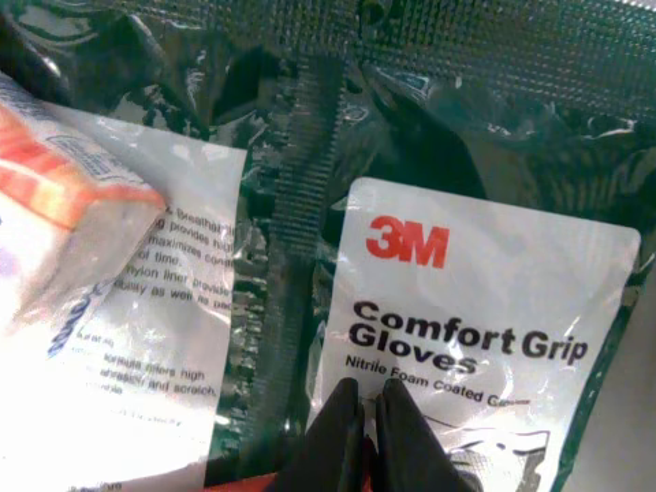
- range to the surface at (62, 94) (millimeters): 84
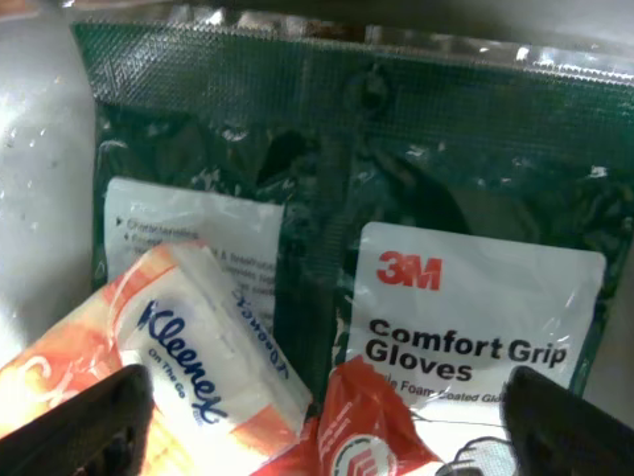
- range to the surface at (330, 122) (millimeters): 103
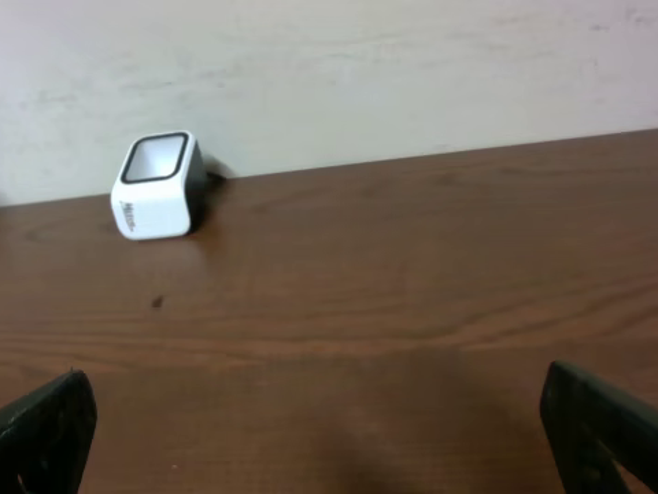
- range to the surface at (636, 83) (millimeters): 544
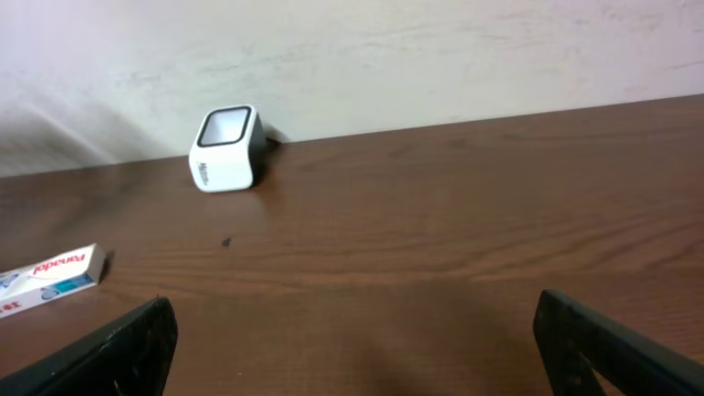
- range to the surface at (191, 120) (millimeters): 622
